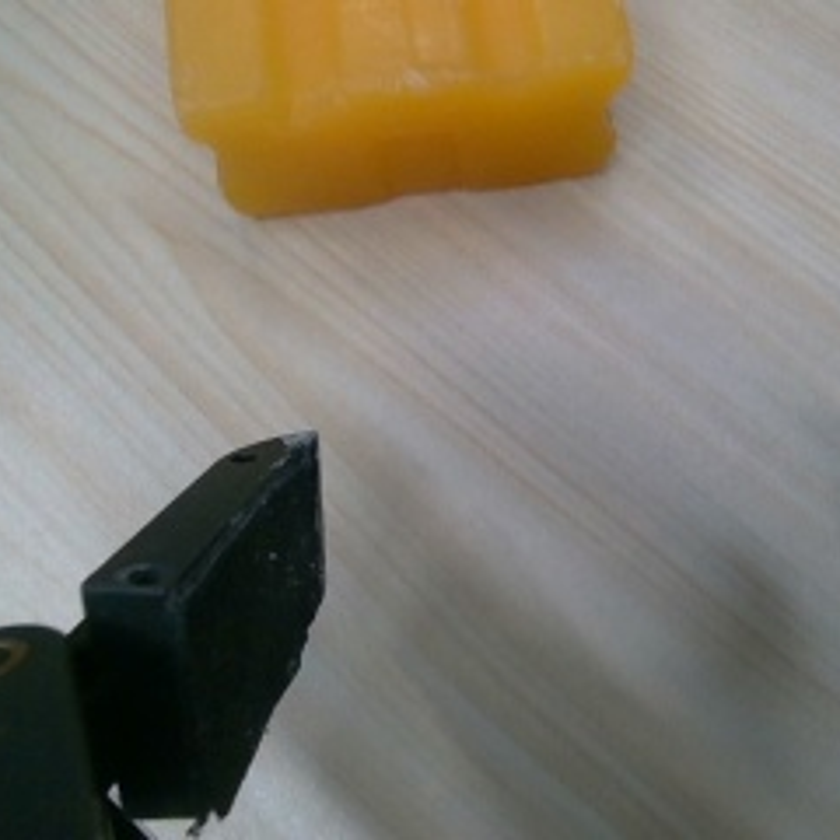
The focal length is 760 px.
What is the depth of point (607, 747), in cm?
11.8
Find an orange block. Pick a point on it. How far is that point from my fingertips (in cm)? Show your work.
Where the fingertips would meet: pixel (587, 463), depth ≈ 11.2 cm
Orange block: pixel (397, 89), depth ≈ 11.5 cm
Ahead = object depth - fingertip depth = 11.5 - 11.2 = 0.3 cm
Right of the fingertips ≈ -2.9 cm
Down from the fingertips ≈ -5.7 cm
Distance = sqrt(ahead^2 + right^2 + down^2) = sqrt(0.3^2 + (-2.9)^2 + (-5.7)^2) = 6.4 cm
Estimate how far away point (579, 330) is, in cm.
13.5
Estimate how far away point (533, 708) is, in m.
0.119
